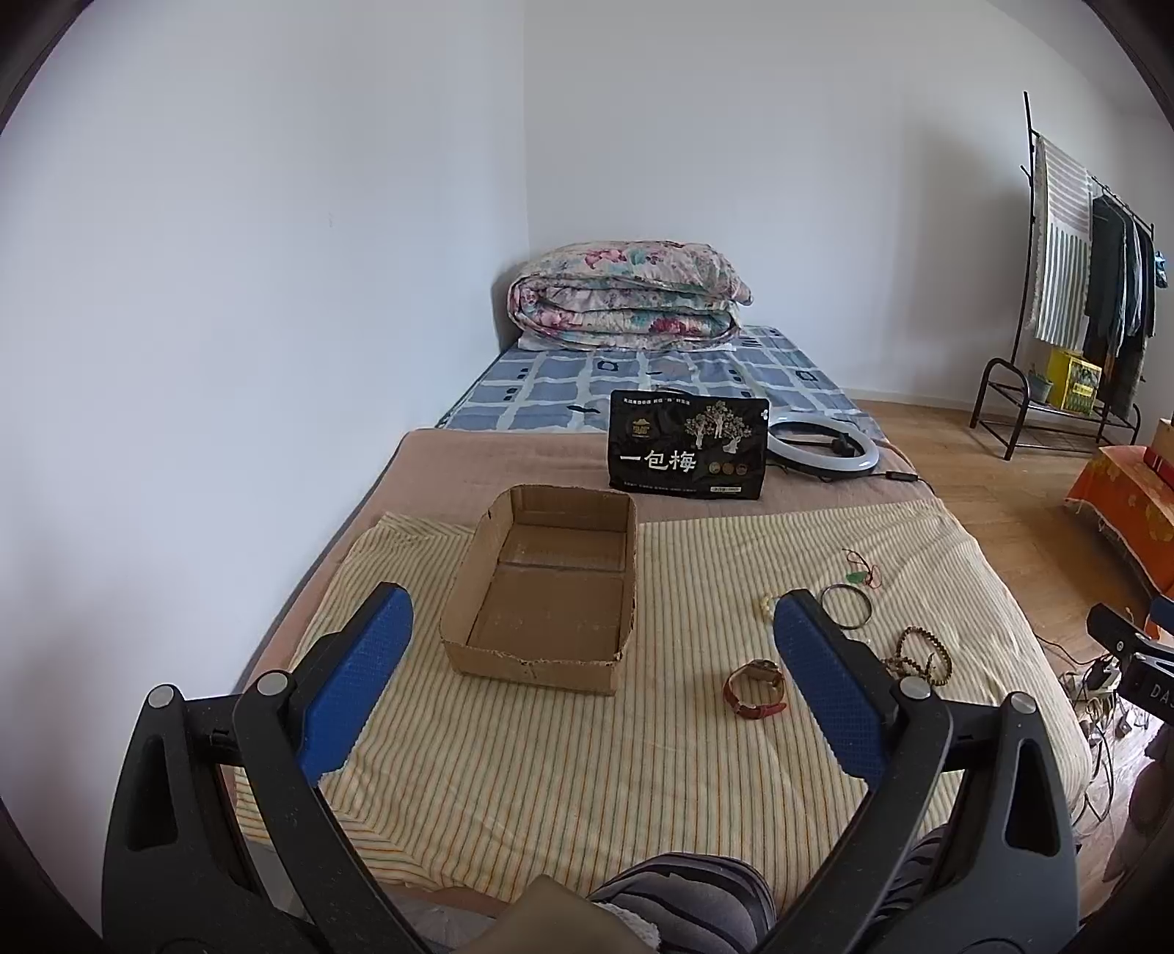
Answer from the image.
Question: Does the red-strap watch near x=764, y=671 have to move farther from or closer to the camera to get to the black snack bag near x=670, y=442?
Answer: Farther

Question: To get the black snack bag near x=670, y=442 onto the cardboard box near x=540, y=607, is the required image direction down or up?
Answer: Down

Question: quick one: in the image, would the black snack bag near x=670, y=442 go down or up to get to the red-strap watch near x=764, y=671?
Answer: Down

